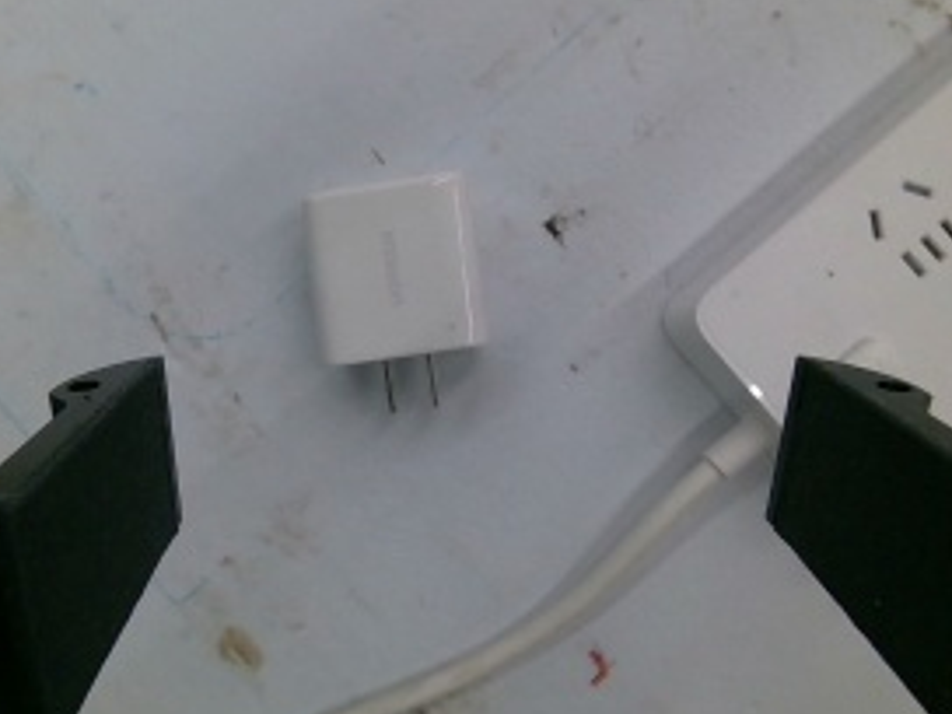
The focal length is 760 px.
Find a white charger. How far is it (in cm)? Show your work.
Location: (397, 302)
Edges: (318, 307), (477, 283)
Span in pixels = √((477 − 318)² + (307 − 283)²) = 161 px
Actual span ≈ 4.4 cm
Distance from the camera = focal length × actual span / span in pixels = 760 × 4.4 / 161 = 20.8 cm
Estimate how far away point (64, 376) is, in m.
0.24
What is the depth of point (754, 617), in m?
0.23
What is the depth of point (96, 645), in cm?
8.5
